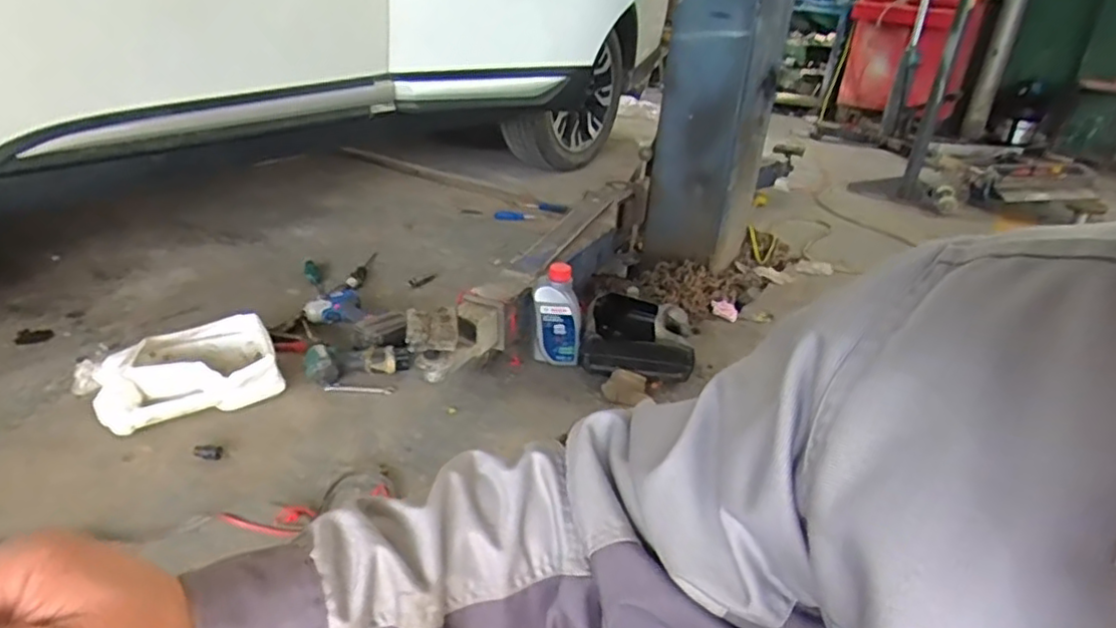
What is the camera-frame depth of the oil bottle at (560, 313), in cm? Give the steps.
Opposite edges: (556, 262), (559, 366)
Real span across the line of sight ≈ 21.6 cm
Span in the image = √((559 - 556)² + (366 - 262)²) = 104 px
Focal length ≈ 660 px
Distance = focal length × real span / span in the image = 660 × 21.6 / 104 = 137.1 cm
